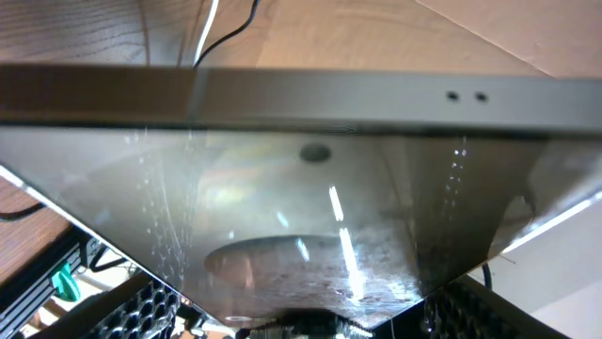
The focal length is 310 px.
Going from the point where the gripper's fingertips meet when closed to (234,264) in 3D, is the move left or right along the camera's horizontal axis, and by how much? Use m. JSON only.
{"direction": "left", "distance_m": 0.018}

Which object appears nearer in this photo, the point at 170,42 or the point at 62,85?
the point at 62,85

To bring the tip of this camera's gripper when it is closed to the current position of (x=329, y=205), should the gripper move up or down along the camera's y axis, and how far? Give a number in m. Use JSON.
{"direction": "up", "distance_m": 0.027}

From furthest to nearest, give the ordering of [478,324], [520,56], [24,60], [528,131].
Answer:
[520,56]
[24,60]
[478,324]
[528,131]

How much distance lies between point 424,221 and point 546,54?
0.836 m

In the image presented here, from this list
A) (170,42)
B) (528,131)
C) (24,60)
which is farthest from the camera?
(170,42)

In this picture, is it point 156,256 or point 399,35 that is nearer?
point 156,256

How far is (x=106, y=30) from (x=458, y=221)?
12.57 inches

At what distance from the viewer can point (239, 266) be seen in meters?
0.084

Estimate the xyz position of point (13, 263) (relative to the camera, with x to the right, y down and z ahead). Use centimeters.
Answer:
(-28.6, 9.1, 29.9)

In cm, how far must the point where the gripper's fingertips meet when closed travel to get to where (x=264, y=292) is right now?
1.3

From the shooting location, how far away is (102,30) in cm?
26.2

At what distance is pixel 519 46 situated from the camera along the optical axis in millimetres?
671

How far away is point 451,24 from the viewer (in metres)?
0.677

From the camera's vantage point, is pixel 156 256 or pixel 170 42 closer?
pixel 156 256

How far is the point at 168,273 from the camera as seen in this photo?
82mm

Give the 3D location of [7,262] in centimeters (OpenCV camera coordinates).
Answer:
(-28.4, 8.8, 29.2)

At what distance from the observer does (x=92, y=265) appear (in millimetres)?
409

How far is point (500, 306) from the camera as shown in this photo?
0.065 metres

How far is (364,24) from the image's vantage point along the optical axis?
72.1 cm

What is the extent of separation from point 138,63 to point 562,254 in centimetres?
267.3

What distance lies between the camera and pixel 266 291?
3.89 inches

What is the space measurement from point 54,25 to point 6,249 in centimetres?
21.1

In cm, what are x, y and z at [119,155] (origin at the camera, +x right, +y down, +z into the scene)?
(-2.9, -0.2, 4.7)

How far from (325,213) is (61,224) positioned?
1.305 ft

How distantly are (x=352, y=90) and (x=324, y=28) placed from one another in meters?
0.778

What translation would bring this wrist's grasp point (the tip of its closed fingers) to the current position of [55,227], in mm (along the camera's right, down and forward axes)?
(-272, 29, 237)
